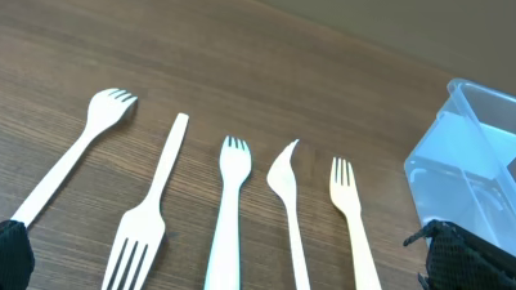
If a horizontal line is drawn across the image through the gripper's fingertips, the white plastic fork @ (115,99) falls above it.
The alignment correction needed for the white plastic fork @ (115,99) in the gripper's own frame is 0.094m left and 0.081m down.
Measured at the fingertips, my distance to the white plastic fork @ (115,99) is 0.262m.
